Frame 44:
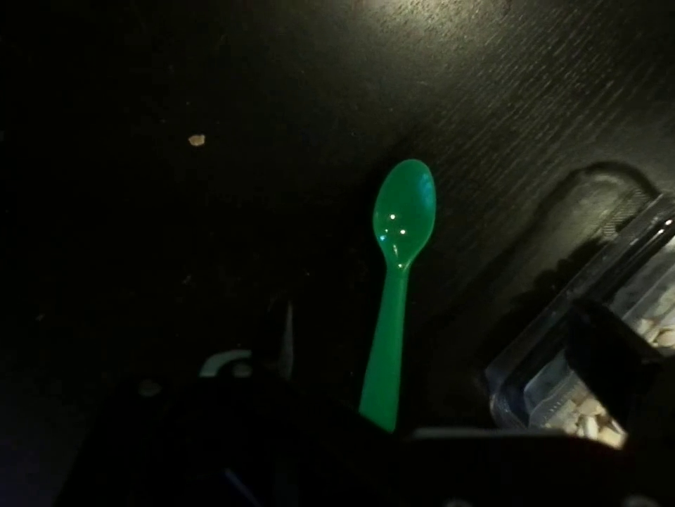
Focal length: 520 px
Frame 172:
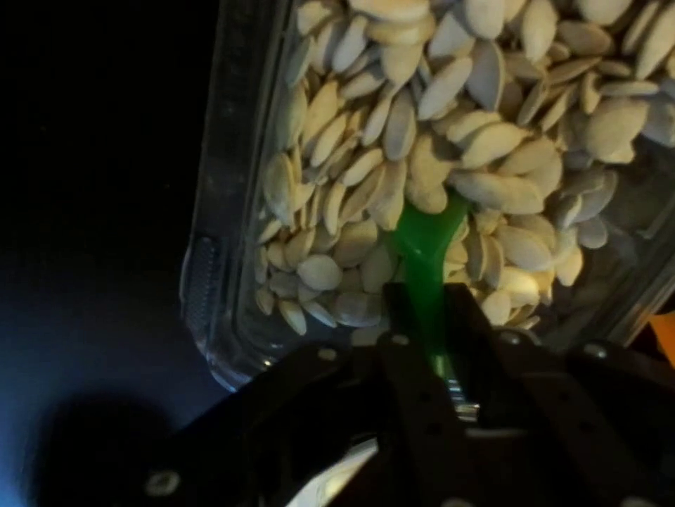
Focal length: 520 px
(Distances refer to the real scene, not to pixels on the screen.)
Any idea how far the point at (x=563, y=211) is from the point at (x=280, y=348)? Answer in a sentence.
A straight line from the point at (x=563, y=211) to the point at (x=280, y=348) would be 10.8 centimeters long.
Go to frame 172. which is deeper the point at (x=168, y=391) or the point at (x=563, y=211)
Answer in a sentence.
Of the point at (x=168, y=391) and the point at (x=563, y=211), the one with the larger depth is the point at (x=168, y=391).
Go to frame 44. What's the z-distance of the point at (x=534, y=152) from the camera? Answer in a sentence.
The estimated depth of the point at (x=534, y=152) from the camera is 28.0 centimeters.
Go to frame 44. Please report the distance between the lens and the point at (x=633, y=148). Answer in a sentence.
The point at (x=633, y=148) lies at roughly 28.1 centimeters from the camera.
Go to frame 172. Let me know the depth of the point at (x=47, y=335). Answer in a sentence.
The point at (x=47, y=335) has a depth from the camera of 23.6 centimeters.
